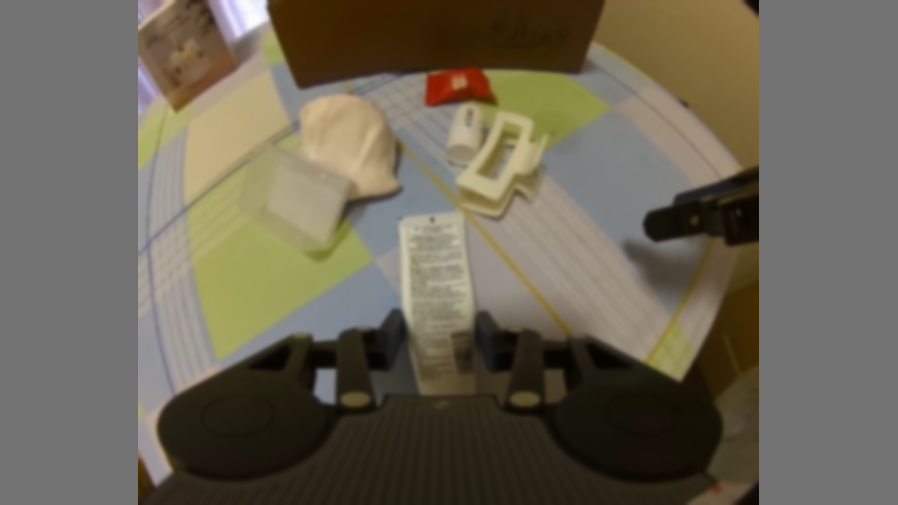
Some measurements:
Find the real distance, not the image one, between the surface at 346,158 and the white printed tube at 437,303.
~11.7 cm
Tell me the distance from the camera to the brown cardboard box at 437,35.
~23.2 cm
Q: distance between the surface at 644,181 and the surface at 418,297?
~22.3 cm
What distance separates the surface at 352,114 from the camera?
~18.1 cm
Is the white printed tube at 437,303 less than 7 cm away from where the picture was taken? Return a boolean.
false
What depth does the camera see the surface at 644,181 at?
~21.2 cm
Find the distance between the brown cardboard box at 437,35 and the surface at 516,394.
~30.0 cm
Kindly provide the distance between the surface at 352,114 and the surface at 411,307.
~13.7 cm
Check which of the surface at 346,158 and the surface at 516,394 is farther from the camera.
the surface at 346,158
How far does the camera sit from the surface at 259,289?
~17.9 cm
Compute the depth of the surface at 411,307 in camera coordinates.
~15.8 cm
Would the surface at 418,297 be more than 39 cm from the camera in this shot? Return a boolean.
false
